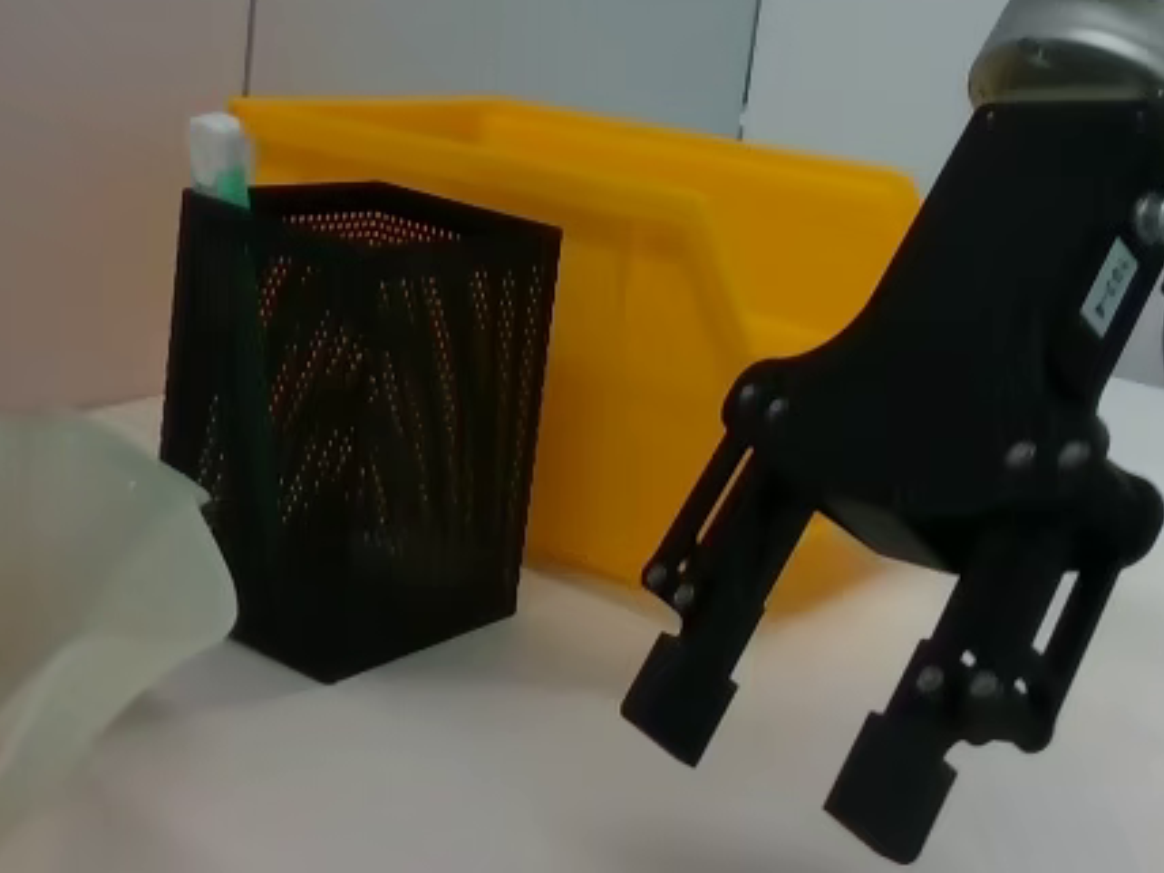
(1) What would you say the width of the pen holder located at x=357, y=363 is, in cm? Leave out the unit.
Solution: 9.7
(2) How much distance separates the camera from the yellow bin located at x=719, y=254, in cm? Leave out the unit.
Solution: 44.7
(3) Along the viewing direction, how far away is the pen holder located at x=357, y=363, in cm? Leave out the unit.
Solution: 39.4
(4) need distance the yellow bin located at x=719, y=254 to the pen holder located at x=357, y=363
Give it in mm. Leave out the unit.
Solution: 107
